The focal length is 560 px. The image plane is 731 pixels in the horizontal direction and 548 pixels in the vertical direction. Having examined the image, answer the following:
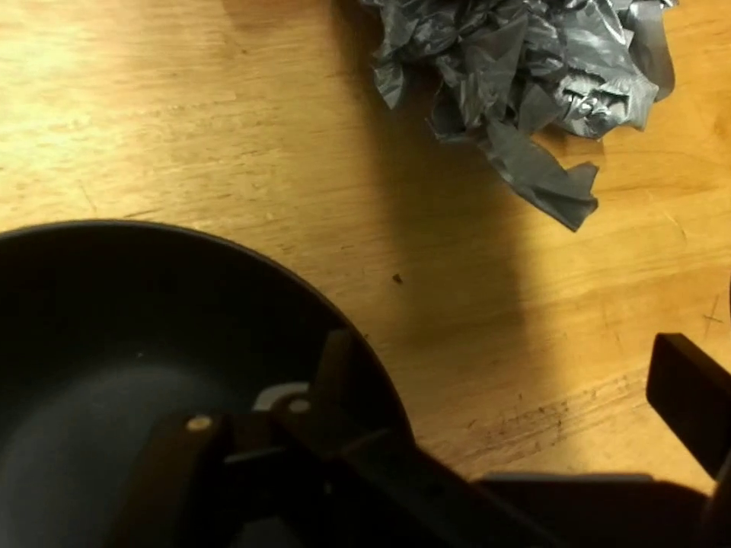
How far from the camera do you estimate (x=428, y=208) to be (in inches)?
9.60

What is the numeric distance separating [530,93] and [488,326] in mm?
104

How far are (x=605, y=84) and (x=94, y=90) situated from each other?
0.642 feet

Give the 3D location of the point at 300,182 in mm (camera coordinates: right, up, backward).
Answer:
(-26, 37, -229)

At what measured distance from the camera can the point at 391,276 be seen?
23.7 centimetres

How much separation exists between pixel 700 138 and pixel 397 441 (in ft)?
0.913

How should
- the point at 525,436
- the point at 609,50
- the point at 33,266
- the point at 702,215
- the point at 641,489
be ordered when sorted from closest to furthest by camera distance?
1. the point at 641,489
2. the point at 33,266
3. the point at 609,50
4. the point at 525,436
5. the point at 702,215

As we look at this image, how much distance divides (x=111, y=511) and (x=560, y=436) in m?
0.188

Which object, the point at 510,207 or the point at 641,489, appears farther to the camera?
the point at 510,207

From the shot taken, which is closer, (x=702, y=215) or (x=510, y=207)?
(x=510, y=207)

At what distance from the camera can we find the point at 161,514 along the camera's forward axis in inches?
3.37

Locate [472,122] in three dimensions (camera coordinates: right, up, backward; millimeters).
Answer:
(36, 50, -184)

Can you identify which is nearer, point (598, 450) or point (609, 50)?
point (609, 50)

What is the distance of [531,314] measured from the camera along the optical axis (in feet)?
0.840

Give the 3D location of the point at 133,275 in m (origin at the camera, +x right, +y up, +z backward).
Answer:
(-0.069, 0.000, -0.172)

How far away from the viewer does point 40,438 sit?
194mm

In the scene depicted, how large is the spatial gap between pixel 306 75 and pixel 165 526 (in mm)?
190

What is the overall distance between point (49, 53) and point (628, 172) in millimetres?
256

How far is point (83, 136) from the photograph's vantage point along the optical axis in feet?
0.686

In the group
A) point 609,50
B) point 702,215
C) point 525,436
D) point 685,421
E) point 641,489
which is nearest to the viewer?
point 641,489

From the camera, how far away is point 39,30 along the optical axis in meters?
0.208

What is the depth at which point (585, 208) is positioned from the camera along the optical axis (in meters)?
0.184

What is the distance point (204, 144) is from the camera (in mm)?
220
